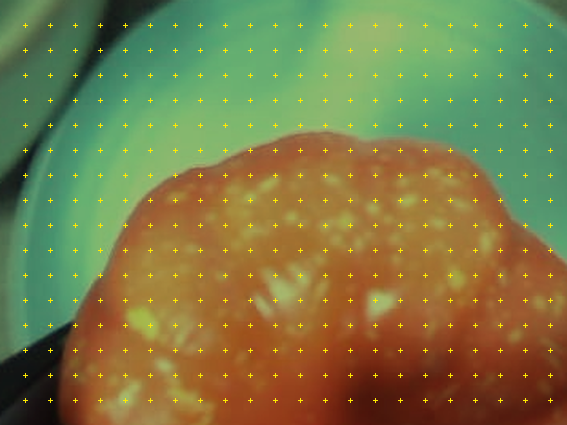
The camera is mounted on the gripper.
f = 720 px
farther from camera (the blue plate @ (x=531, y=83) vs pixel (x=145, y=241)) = the blue plate @ (x=531, y=83)
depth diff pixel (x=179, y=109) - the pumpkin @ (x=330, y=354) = 153mm
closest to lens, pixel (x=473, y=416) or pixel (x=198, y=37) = pixel (x=473, y=416)
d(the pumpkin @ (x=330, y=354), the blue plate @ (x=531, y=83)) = 172mm
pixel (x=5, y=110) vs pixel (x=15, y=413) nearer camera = pixel (x=15, y=413)
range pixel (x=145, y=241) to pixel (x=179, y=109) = 151mm
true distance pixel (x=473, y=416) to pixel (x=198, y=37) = 174mm
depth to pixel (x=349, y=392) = 89mm
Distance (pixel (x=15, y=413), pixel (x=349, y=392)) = 46mm
